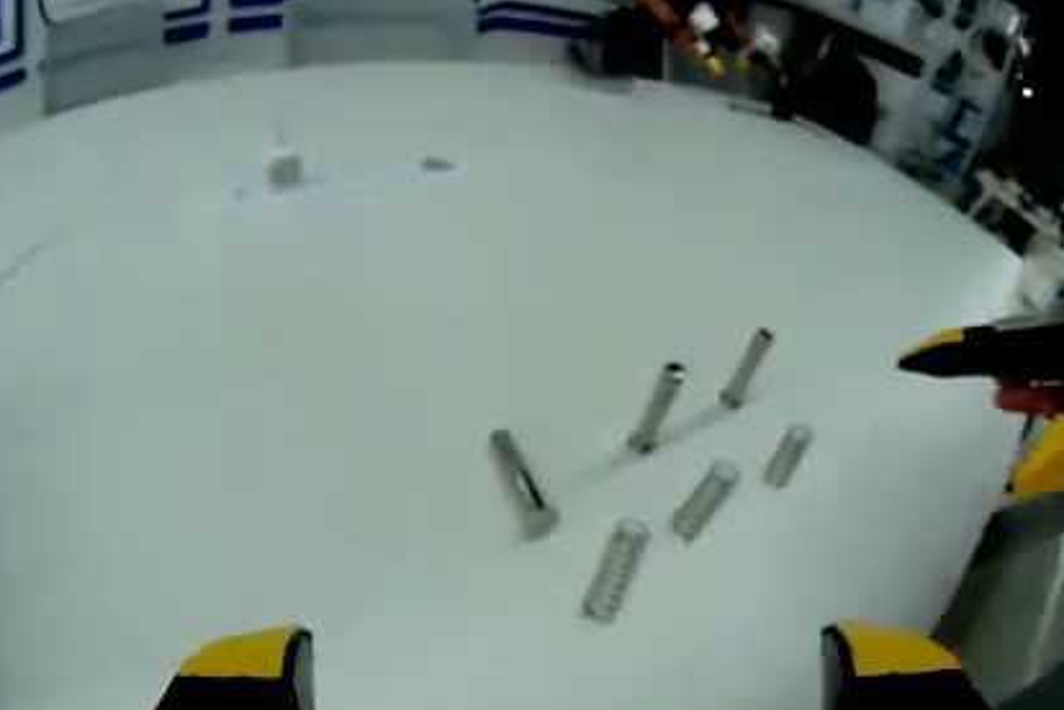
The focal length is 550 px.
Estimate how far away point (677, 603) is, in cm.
23.6
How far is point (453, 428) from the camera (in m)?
0.287
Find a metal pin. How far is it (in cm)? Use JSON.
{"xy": [540, 520], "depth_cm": 25.4}
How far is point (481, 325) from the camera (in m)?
0.357
